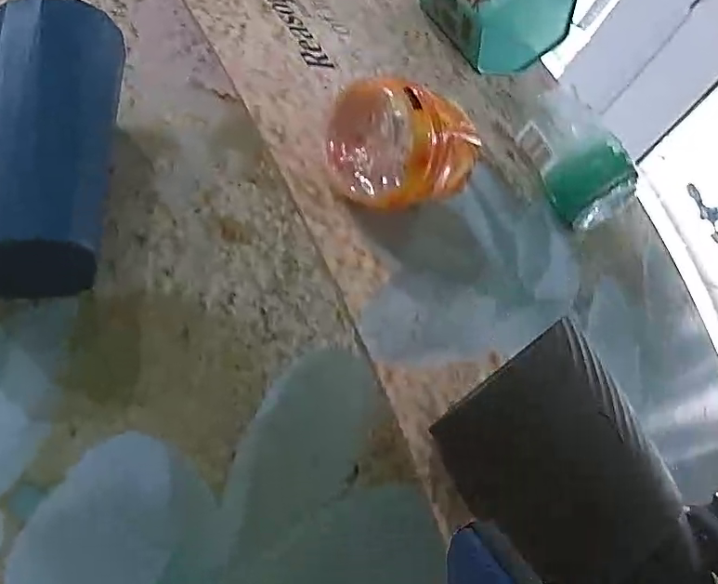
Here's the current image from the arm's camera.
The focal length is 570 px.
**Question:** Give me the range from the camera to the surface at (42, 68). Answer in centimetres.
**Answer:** 18.2 centimetres

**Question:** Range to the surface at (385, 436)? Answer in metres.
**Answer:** 0.244 metres

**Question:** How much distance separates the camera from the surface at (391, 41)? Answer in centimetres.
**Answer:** 40.0 centimetres

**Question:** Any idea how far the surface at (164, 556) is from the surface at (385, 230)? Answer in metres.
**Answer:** 0.193 metres

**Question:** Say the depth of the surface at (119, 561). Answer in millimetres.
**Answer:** 175 millimetres

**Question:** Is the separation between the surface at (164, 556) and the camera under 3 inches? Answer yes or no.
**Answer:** No

